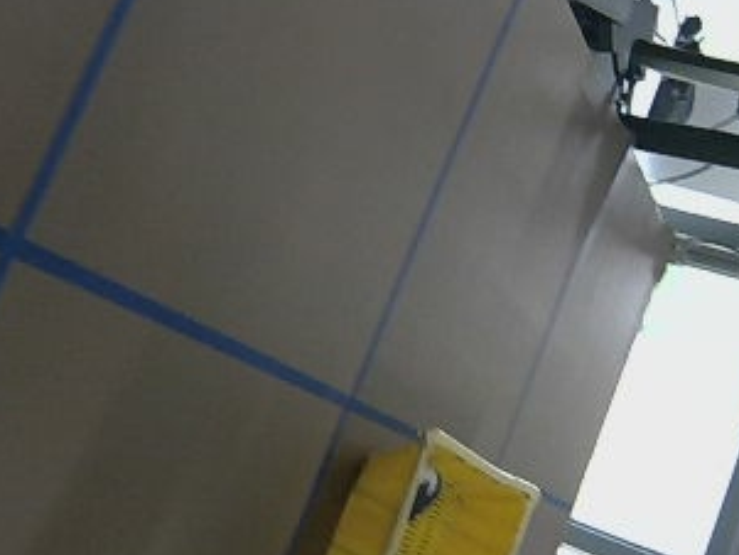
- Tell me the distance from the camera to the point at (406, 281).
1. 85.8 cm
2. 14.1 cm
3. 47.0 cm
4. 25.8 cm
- 1
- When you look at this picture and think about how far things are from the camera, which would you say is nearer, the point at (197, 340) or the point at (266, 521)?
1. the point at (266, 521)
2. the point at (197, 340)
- 2
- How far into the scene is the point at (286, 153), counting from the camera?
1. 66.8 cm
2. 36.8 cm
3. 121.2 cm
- 1
